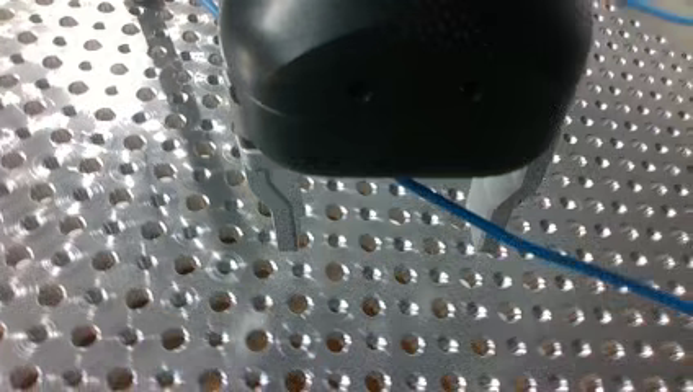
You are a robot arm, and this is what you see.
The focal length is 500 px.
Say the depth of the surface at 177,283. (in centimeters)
18.2cm

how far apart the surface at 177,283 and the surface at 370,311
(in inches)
2.9in

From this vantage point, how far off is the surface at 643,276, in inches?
8.9in

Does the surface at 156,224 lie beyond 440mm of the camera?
no

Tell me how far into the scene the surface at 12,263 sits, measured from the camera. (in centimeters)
17.5cm

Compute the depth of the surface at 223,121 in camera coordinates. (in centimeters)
22.6cm

